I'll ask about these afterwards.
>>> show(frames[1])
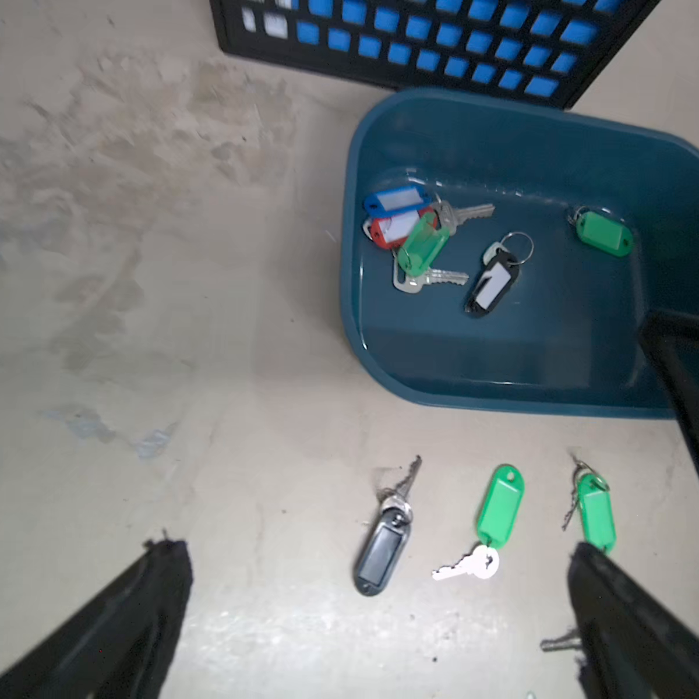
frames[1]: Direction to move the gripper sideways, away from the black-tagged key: left.
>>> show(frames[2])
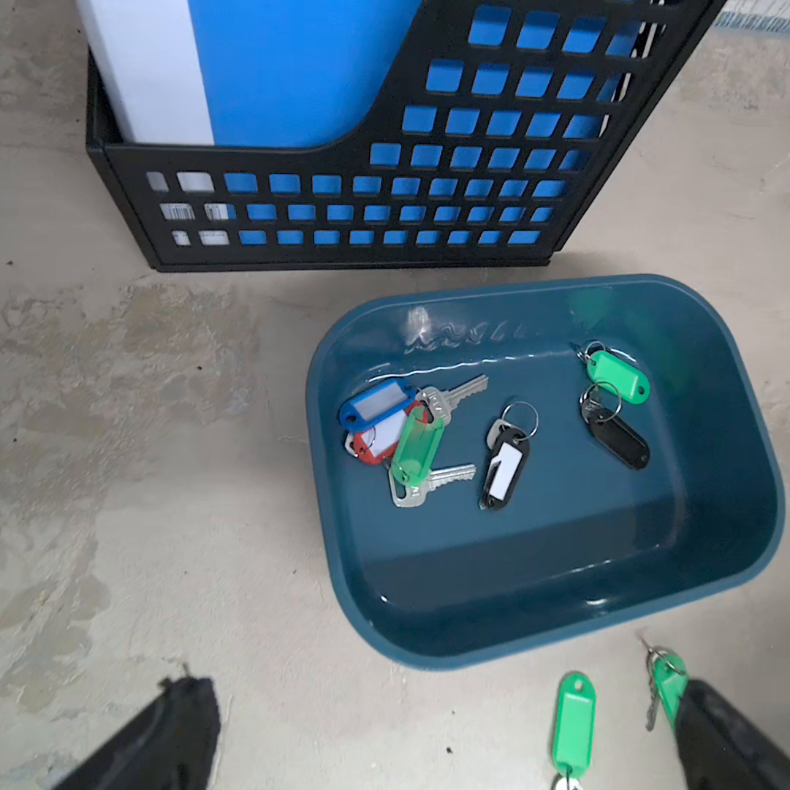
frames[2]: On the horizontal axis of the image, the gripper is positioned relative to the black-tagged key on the left.
